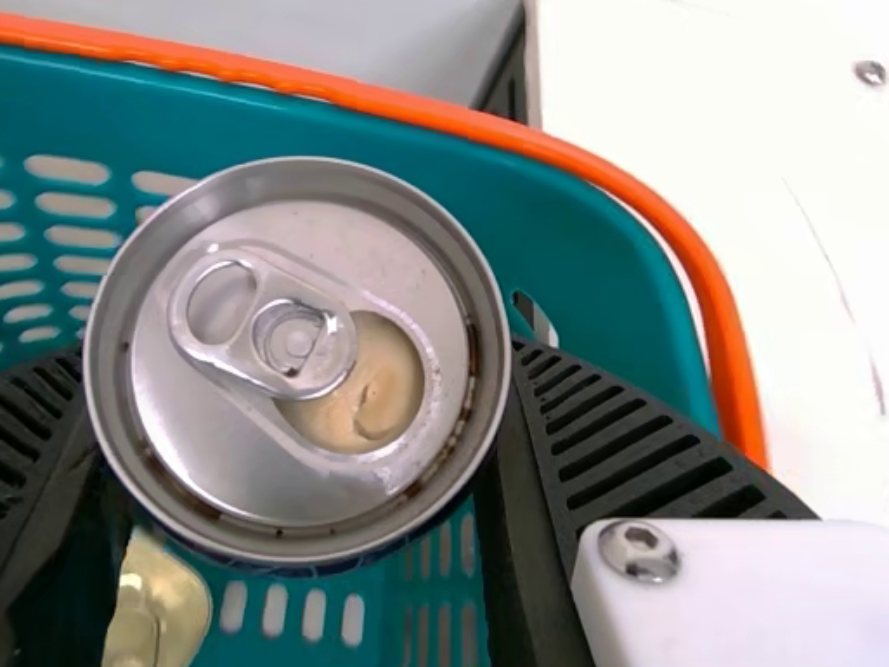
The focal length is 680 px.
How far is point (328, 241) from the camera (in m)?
0.108
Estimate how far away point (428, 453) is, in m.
0.097
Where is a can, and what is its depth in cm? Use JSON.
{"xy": [297, 350], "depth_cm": 10.0}
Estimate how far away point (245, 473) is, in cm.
9.6
